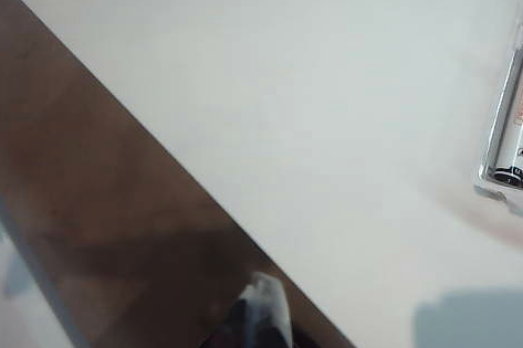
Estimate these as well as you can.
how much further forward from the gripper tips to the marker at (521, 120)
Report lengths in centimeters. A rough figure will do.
roughly 21 cm
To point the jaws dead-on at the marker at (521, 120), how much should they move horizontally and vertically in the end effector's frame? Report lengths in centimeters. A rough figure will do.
right by 14 cm, down by 9 cm
